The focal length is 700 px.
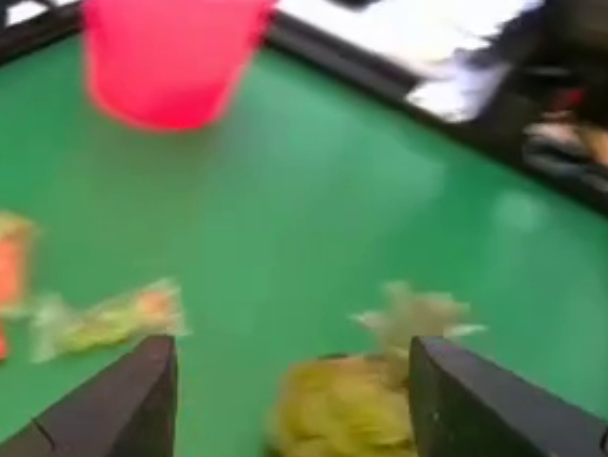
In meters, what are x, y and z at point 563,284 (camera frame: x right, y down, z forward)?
(0.188, 0.042, 0.545)

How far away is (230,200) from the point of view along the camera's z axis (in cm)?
48.8

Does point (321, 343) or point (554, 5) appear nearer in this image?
point (321, 343)

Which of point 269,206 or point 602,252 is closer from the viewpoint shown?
point 269,206

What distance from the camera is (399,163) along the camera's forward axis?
1.975ft

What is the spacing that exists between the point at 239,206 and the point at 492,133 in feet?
0.893

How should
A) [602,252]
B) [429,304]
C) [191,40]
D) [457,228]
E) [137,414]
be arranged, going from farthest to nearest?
[602,252] → [457,228] → [191,40] → [429,304] → [137,414]

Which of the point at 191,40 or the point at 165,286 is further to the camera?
the point at 191,40

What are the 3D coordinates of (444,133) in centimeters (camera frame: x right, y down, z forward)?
(12.4, -8.6, 66.0)

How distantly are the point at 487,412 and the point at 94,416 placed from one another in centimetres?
4.3

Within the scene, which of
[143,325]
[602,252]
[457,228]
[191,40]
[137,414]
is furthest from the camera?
[602,252]

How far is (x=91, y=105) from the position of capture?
0.522 meters

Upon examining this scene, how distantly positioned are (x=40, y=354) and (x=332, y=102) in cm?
38.7

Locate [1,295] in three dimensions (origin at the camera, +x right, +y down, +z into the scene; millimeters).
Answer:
(-161, 36, 354)

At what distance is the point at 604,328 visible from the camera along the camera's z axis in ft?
1.699

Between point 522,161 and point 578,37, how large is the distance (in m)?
0.119

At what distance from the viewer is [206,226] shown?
0.459 metres

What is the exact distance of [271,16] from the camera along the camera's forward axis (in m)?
0.718

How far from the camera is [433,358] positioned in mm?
95

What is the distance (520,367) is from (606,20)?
28.2 cm

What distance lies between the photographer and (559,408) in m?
0.080

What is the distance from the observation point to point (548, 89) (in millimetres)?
629

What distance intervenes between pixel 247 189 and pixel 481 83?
0.324m
